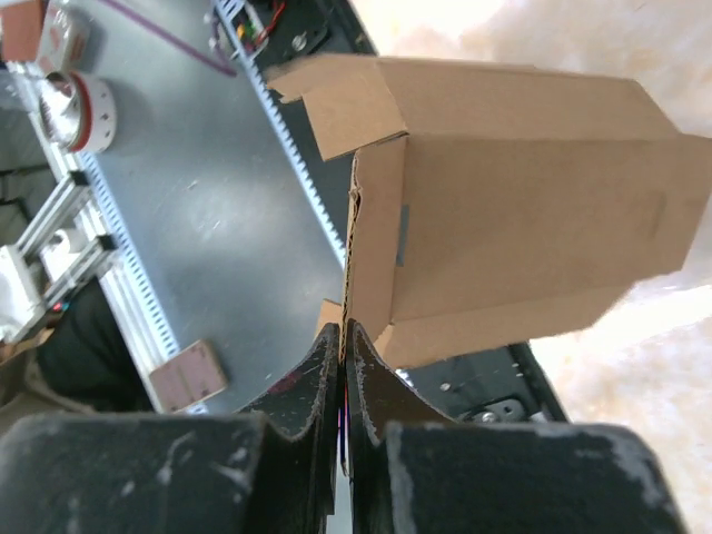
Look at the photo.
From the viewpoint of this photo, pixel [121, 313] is twenty-nine inches away.
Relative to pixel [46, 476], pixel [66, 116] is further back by twenty-three inches.
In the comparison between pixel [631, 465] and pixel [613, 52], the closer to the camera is pixel [631, 465].
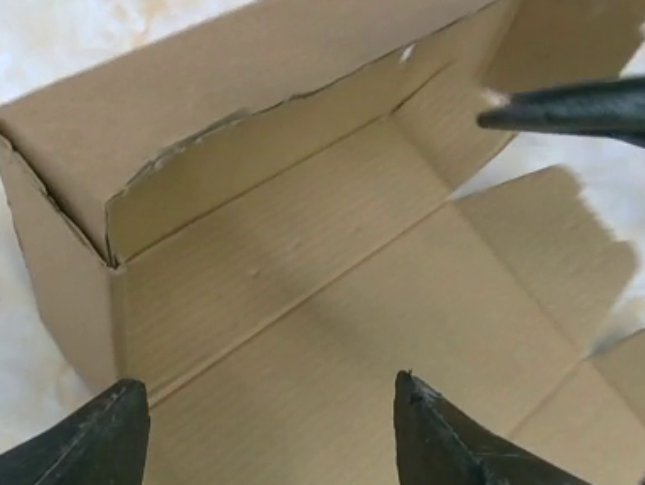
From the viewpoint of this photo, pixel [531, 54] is twelve inches away.
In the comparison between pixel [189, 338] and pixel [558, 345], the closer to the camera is pixel [189, 338].
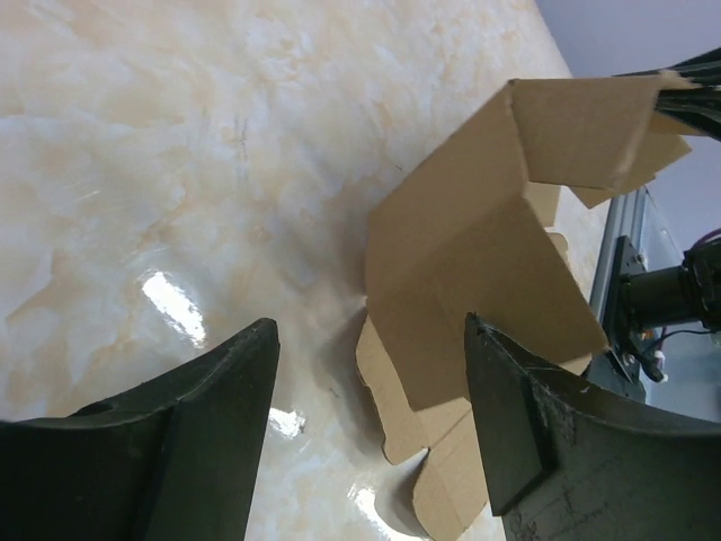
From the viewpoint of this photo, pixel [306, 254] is nine inches away.
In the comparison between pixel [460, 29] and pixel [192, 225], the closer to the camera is pixel [192, 225].
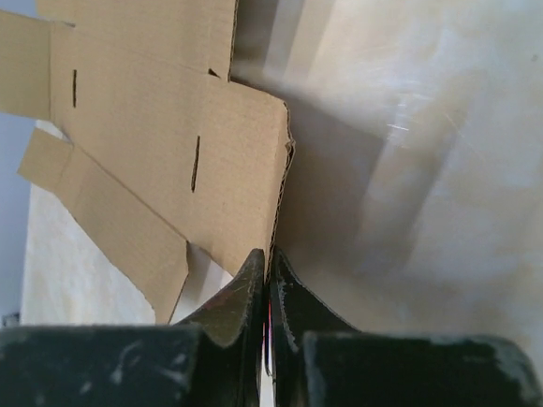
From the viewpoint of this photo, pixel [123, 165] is ten inches away.
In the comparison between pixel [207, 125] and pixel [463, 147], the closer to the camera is pixel [463, 147].
